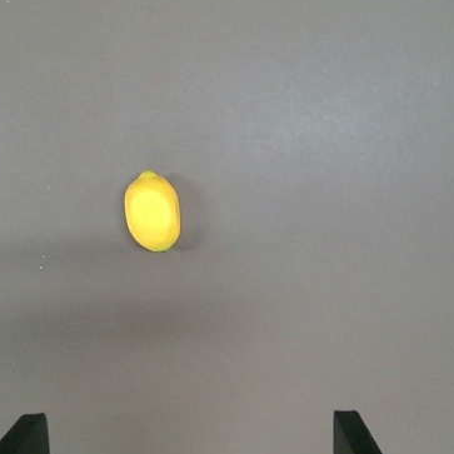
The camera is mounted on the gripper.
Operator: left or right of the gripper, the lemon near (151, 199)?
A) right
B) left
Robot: B) left
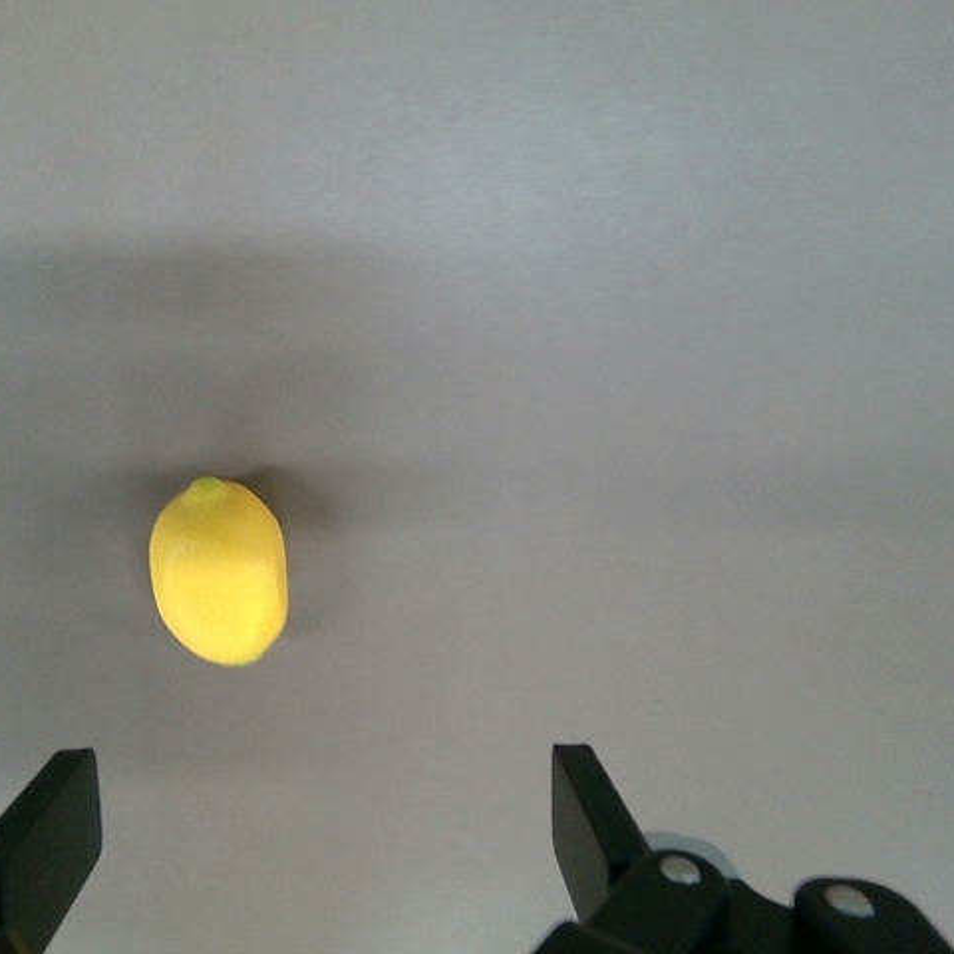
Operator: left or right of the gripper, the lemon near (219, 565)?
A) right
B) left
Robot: B) left
